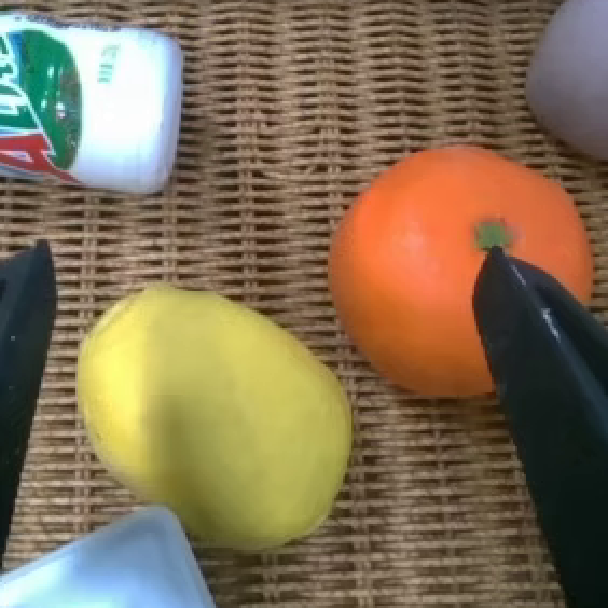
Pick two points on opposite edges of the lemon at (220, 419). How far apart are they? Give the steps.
True size ≈ 7.5 cm
Endpoints: (91, 330), (332, 497)
Size in the image = √((332 - 91)² + (497 - 330)²) = 293 px
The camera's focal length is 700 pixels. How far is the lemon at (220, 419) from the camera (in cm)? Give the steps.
Distance from the camera = focal length · true size / size in the image = 700 · 7.5 / 293 = 17.9 cm
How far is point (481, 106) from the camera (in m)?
0.274
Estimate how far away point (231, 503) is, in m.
0.166
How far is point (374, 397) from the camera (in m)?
0.234
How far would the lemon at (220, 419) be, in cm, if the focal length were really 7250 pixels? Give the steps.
Distance from the camera = focal length · true size / size in the image = 7250 · 7.5 / 293 = 185.6 cm
